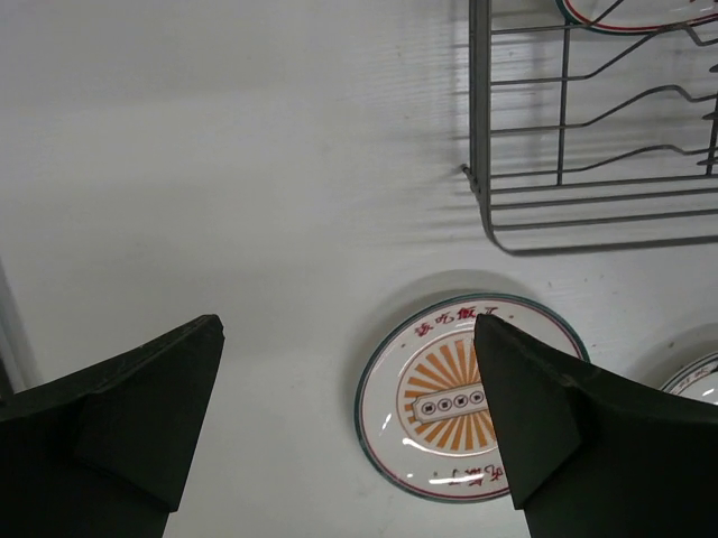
From fingertips to the rack located at column 481, row 123, what's the distance?
A. 0.229 m
B. 0.129 m
C. 0.072 m
D. 0.041 m
B
The flat sunburst plate located at column 438, row 392: left or right of the hand?
A. right
B. left
A
How far forward is the flat sunburst plate located at column 438, row 392, measured from the fingertips along where the gripper points?
A. 0.075 m
B. 0.043 m
A
